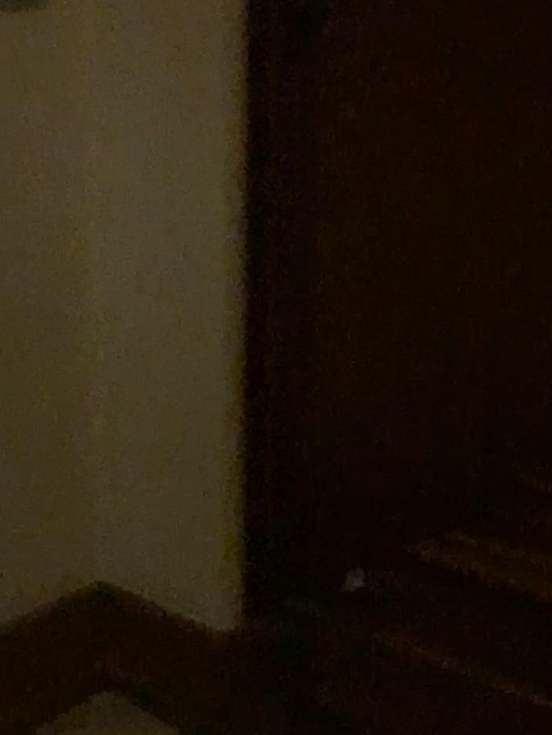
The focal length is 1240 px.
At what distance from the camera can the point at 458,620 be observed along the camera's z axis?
208 cm

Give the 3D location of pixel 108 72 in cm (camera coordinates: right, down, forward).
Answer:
(-31, -54, 222)

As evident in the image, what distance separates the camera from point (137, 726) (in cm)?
238

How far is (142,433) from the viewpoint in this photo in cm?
237

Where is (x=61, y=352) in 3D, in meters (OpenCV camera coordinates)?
(-0.41, -0.03, 2.32)

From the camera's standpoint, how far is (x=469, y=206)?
1.91 m

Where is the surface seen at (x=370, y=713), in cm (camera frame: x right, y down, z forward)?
(17, 61, 224)

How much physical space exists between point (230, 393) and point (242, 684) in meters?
0.56

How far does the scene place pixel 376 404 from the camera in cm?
210

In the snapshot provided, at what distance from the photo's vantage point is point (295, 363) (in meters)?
2.20

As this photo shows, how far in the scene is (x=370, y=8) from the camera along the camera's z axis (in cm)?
194

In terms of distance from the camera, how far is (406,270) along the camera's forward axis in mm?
2010

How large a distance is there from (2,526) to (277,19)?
1.04 meters

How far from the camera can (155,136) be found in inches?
86.4
